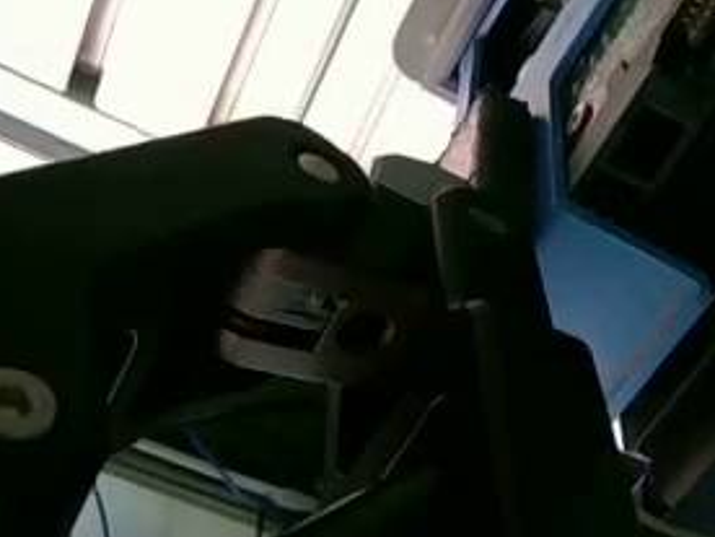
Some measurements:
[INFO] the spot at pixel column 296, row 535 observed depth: 75 mm.
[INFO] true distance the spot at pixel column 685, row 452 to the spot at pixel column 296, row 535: 63 mm.
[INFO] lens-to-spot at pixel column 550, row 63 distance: 154 mm.
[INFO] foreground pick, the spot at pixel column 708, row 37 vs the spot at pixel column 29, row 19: The spot at pixel column 708, row 37.
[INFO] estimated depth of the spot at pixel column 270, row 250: 103 mm.
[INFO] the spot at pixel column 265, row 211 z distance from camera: 101 mm.
